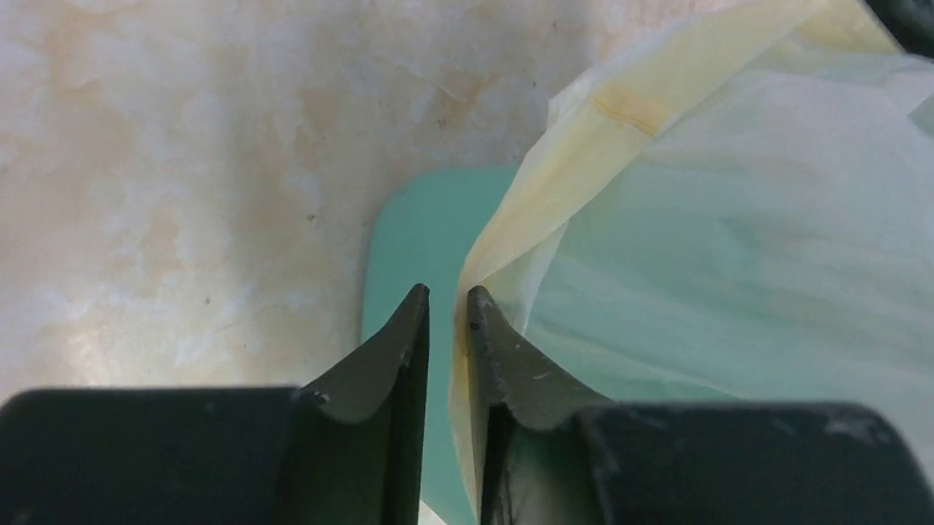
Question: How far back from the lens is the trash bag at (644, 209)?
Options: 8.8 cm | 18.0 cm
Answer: 18.0 cm

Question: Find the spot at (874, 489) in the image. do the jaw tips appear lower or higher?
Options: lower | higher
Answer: higher

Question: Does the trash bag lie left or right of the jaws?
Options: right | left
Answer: right

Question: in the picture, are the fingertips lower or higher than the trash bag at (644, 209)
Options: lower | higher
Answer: lower

